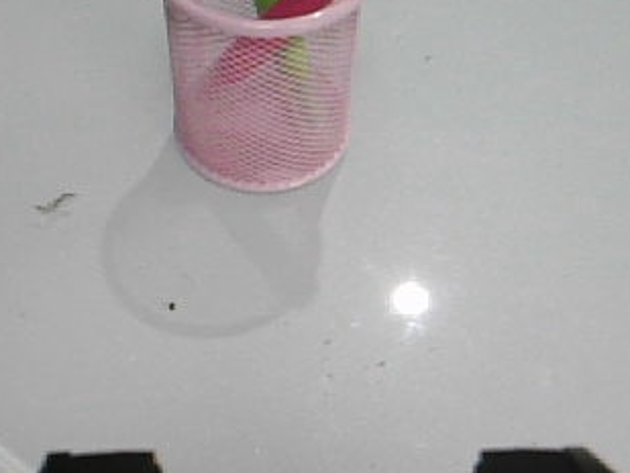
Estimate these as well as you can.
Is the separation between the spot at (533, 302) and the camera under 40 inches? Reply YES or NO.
YES
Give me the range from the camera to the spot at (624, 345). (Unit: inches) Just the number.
16.2
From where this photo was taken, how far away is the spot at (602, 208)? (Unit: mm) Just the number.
454
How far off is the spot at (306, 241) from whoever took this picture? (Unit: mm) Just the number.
435
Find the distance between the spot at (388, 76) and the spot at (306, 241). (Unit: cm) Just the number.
10.9
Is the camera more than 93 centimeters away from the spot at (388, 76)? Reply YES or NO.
NO
